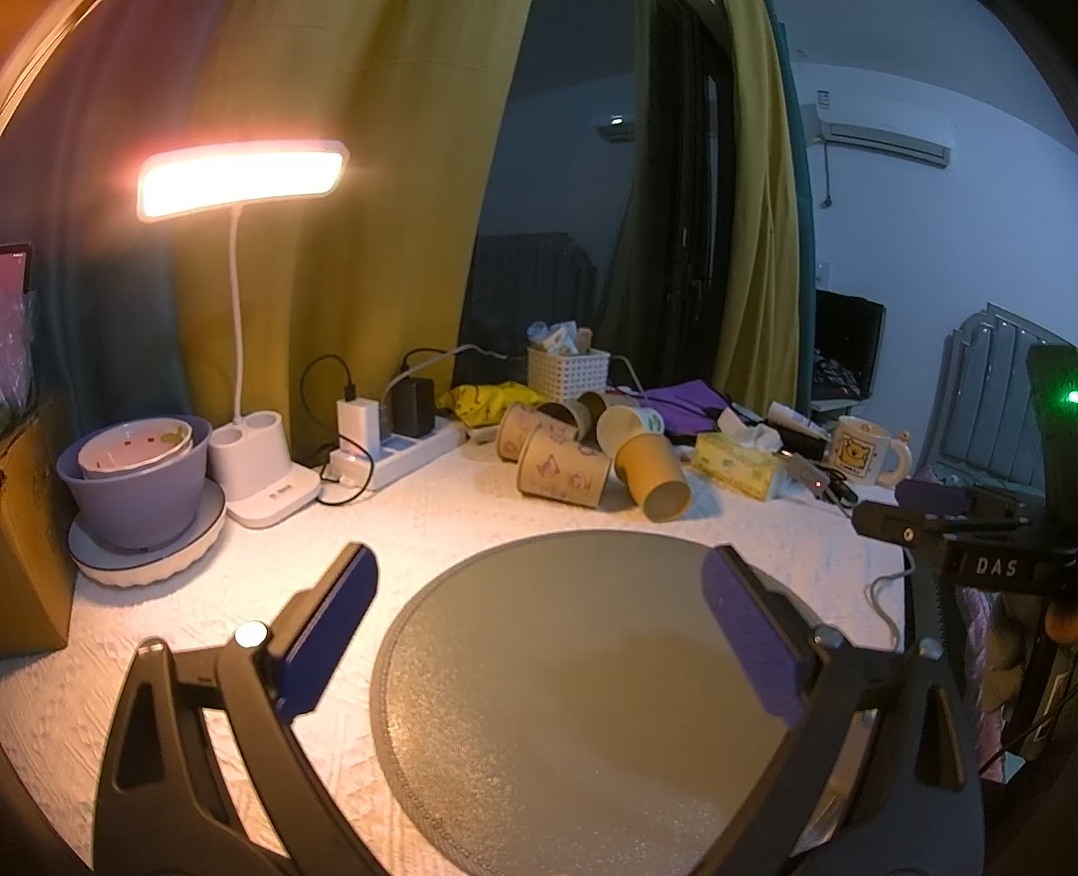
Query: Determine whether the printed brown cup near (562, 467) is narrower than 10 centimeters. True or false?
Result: True
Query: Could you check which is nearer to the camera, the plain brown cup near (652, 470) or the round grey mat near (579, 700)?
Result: The round grey mat
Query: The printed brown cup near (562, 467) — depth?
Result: 0.396 meters
